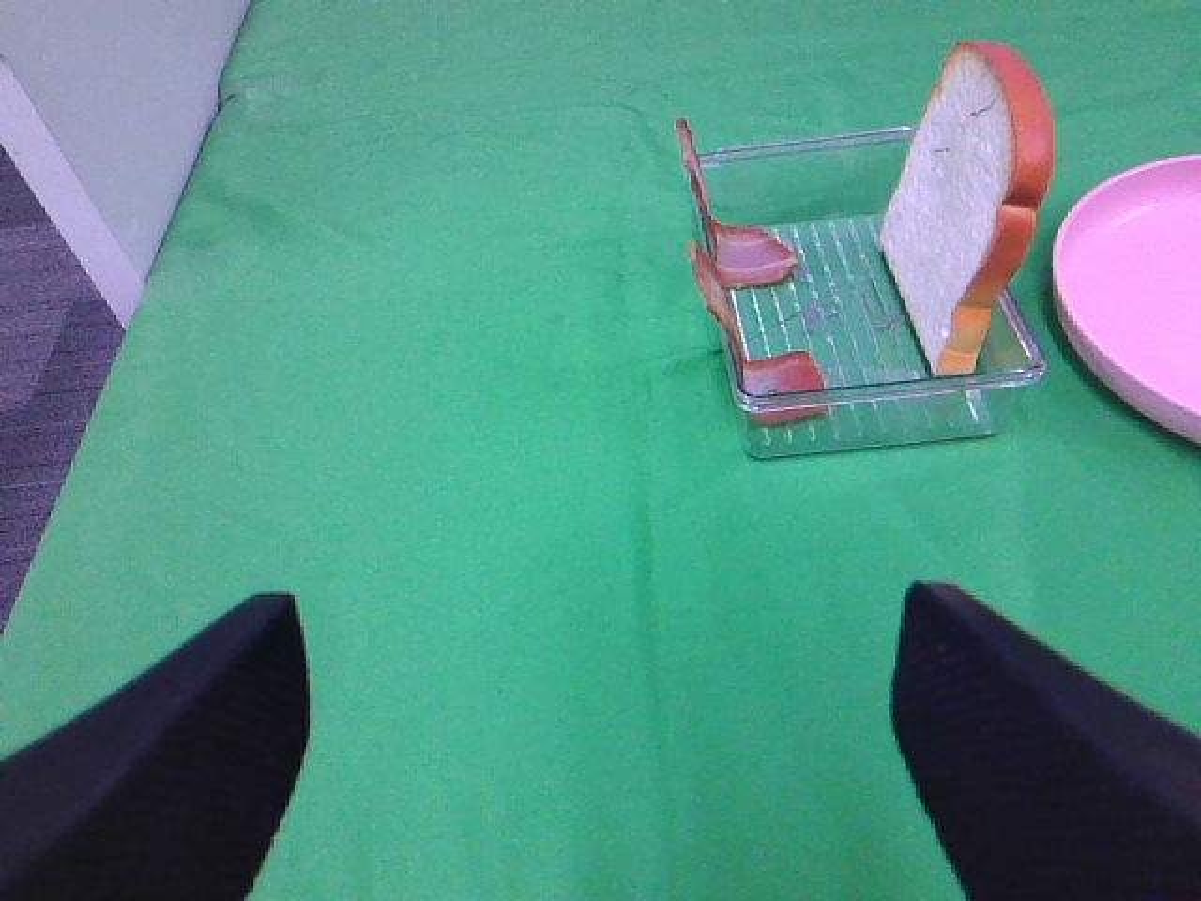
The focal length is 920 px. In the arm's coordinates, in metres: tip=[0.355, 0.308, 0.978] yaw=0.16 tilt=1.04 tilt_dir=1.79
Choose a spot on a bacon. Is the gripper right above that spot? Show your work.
Bacon: at (742, 254)
Going straight down, the gripper lands: below the picture
Gap right in the picture ≈ 0.066 m
Gap up in the picture ≈ 0.349 m
Picture right, in the arm's axes = (cos(yaw), sin(yaw)) = (cos(0.16), sin(0.16)) = (0.987, 0.159)
Picture up, in the arm's axes = (-sin(yaw), cos(yaw)) = (-0.159, 0.987)
Move = gap right * picture right + gap up * picture up = 0.066 * (0.987, 0.159) + 0.349 * (-0.159, 0.987) = (0.010, 0.355) m
Target = tip + move = (0.355, 0.308) + (0.010, 0.355) = (0.365, 0.663) m
Length of the move = sqrt(0.010^2 + 0.355^2) = 0.355 m
Lined up (within 0.02 m)? 0.355 >= 0.02, so no
